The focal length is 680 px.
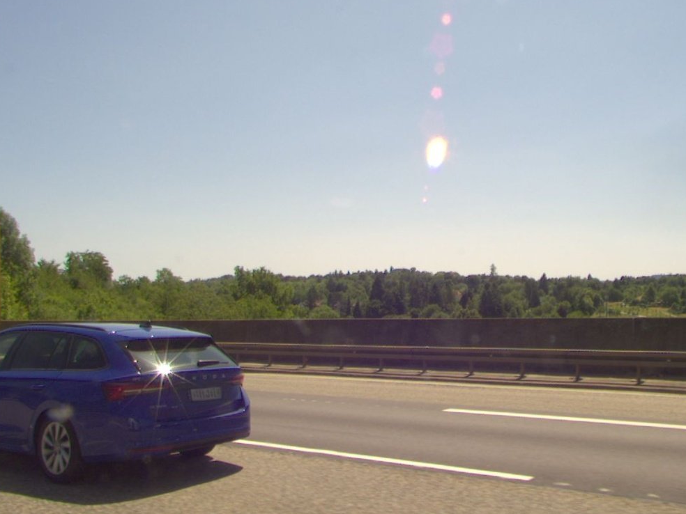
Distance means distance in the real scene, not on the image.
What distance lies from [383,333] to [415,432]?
1016cm

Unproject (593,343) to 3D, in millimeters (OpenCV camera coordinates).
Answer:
(5870, 1944, 15443)

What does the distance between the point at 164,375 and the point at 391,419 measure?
16.0ft

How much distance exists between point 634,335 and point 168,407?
11986mm

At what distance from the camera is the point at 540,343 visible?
16.2 meters

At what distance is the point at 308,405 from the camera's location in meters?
12.0

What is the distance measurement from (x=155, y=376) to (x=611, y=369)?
1205cm

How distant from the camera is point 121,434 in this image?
6.02 meters

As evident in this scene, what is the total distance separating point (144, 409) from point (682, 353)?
1114 cm

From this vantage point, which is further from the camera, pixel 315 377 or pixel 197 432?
pixel 315 377

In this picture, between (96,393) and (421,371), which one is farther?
(421,371)

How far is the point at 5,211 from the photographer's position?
56.4 metres

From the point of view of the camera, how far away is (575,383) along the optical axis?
14206 millimetres

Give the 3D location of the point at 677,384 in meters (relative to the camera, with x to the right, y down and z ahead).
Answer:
(6.94, 2.53, 13.47)

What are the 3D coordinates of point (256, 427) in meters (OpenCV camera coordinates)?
(-0.84, 1.63, 6.79)

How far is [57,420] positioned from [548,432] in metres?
5.93

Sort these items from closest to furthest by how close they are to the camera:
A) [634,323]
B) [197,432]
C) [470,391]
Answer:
[197,432] → [470,391] → [634,323]

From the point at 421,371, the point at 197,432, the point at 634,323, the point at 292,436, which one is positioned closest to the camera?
the point at 197,432

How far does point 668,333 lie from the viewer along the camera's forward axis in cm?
1446

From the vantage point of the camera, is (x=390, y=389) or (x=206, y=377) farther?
(x=390, y=389)

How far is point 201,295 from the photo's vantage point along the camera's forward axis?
7343cm

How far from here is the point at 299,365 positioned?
20.2 meters

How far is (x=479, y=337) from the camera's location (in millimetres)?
17233
